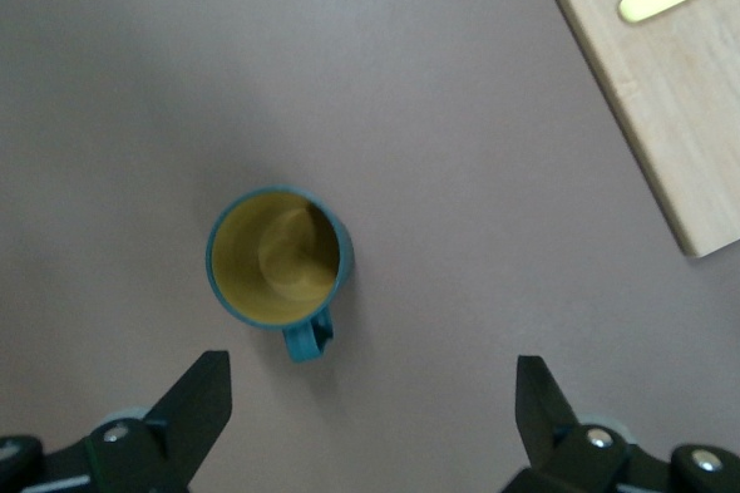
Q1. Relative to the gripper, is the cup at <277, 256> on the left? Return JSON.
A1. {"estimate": true}

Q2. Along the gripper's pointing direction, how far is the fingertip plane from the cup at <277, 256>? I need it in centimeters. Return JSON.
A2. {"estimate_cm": 21.6}

